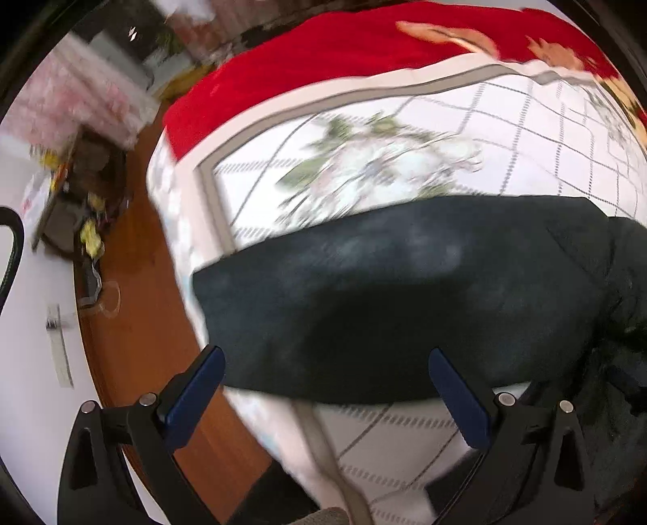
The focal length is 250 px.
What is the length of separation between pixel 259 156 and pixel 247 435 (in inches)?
37.07

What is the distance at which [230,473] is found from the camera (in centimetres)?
74.3

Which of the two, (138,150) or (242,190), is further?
(138,150)

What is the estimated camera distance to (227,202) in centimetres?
22.2

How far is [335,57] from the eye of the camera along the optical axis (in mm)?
230

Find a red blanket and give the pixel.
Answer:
(323, 52)

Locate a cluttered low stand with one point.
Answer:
(81,202)

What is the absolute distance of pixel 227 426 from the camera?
775 millimetres

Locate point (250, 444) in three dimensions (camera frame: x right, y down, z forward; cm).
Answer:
(-28.8, 66.6, 75.0)

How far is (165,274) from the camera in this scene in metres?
0.951

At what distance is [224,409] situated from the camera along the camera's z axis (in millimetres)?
785

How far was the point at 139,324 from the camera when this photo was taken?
0.948m

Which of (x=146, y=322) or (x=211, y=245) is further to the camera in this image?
(x=146, y=322)

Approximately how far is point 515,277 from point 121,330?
1.532m

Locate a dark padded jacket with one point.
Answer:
(384,290)

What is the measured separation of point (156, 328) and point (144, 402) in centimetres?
114.3

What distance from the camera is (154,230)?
100.6cm

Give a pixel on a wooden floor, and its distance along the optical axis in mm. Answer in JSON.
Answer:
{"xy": [133, 315], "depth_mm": 965}

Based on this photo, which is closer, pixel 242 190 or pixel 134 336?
pixel 242 190

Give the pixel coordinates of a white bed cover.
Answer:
(525,133)

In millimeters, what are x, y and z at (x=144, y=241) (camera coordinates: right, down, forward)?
(-922, -152, 1011)
